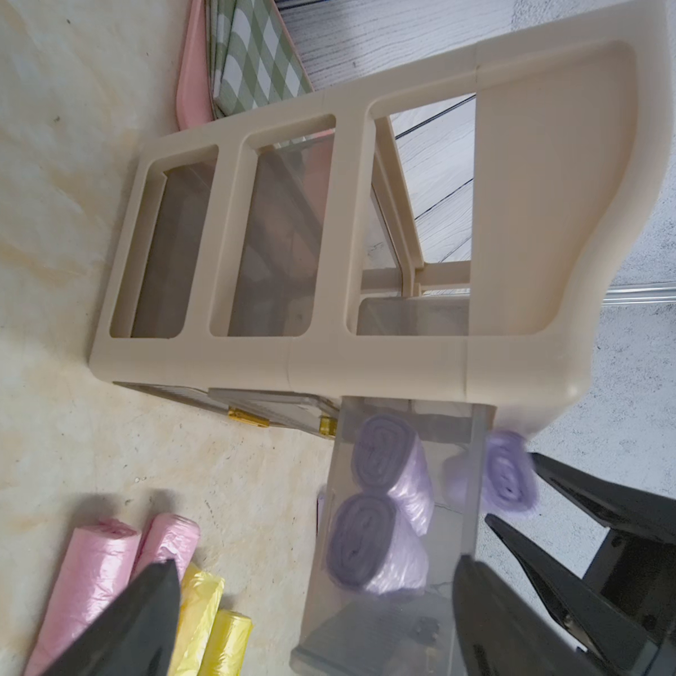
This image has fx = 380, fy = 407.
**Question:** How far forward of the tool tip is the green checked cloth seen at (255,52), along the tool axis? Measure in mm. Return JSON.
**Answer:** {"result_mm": 384}

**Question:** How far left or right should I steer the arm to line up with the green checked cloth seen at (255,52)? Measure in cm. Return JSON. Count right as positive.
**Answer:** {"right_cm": -5}

